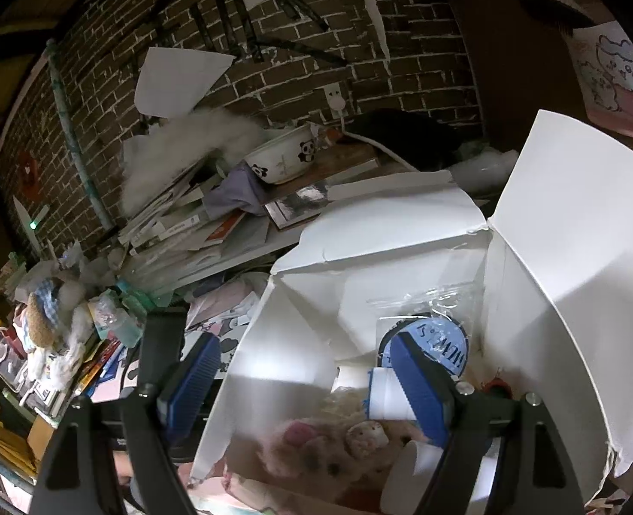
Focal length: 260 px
Note to self: check how much farther pixel 115,204 is from the camera than pixel 237,386. No need to be exact. Say it as you would aloud. -> five hundred eighty-one millimetres
Estimate the distance that separates pixel 115,204 and pixel 509,230. No need to be exact. Say it as you would aloud. -> one thousand thirteen millimetres
Which is farther from the spot the photo was taken from, pixel 313,156 or pixel 130,118? -> pixel 130,118
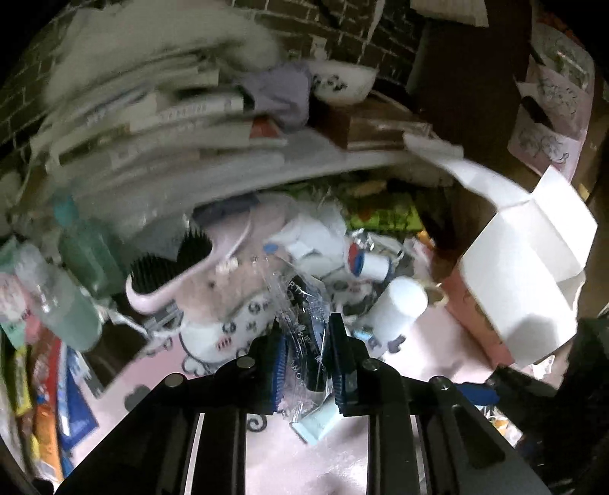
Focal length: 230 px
Note to self: check how much farther pixel 407,173 is from the camera than pixel 171,344. No need to be exact. Say it as you would aloud. -> two hundred ten millimetres
Estimate the distance that separates pixel 171,344 and pixel 289,155. No need to be exact. Say it as you would aloud. -> two hundred eighteen millimetres
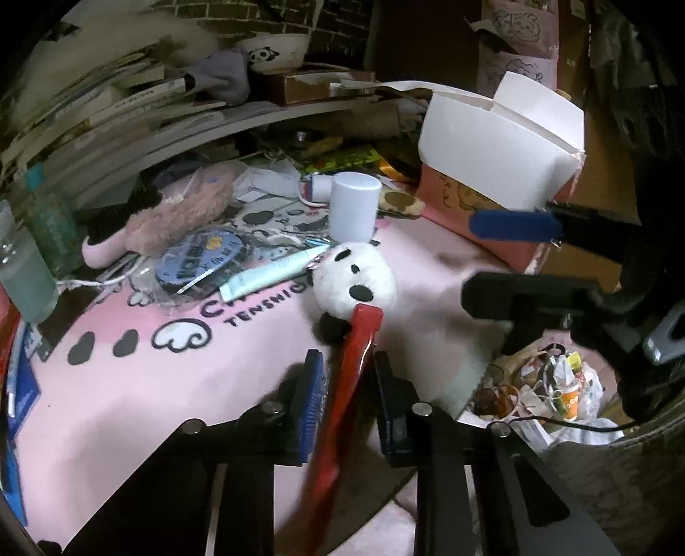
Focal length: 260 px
Note to self: check how much farther pixel 314,124 is from the camera than pixel 461,136. No need to be exact. Say it as you would aloud. -> one hundred ninety-nine millimetres
Estimate the distance that separates pixel 435,112 and pixel 314,124. No need to be exact. Say it as you would aloud. -> two hundred fifty-three millimetres
